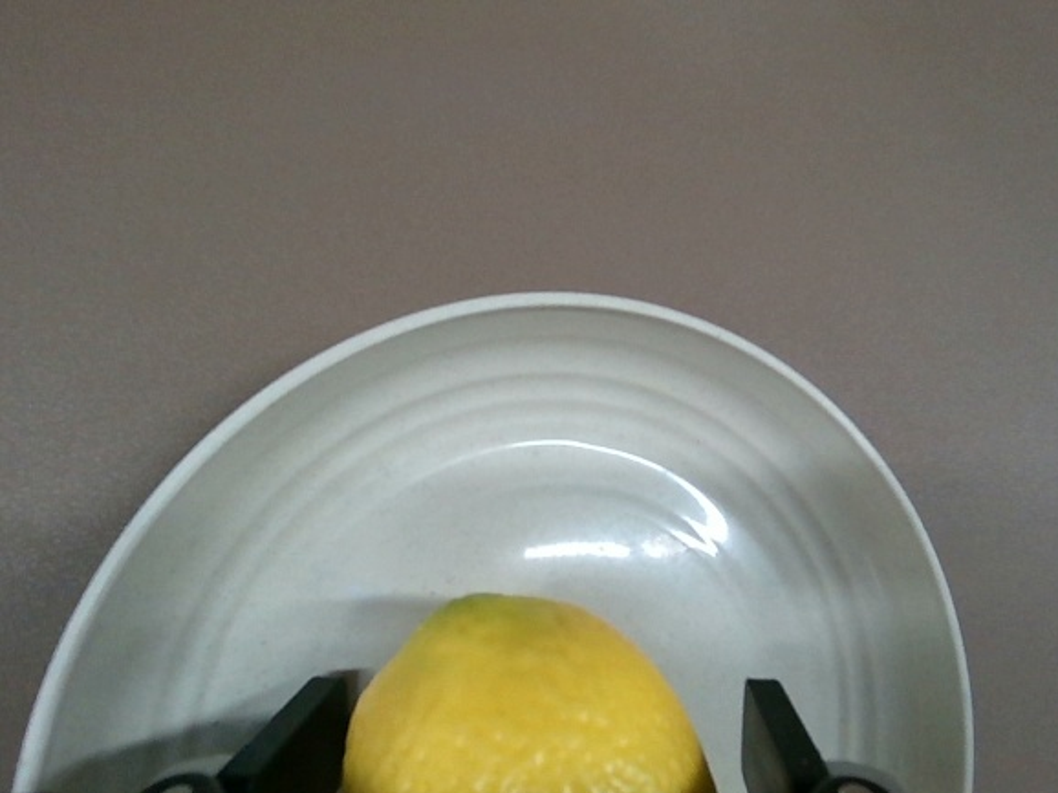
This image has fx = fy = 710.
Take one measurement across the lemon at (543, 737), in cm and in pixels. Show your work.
True size ≈ 5.7 cm
Opposite edges: (348, 737), (696, 737)
Size in the image = 696 − 348 = 348 px
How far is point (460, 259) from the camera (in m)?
0.17
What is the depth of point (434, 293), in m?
0.17
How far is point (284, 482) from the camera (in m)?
0.14
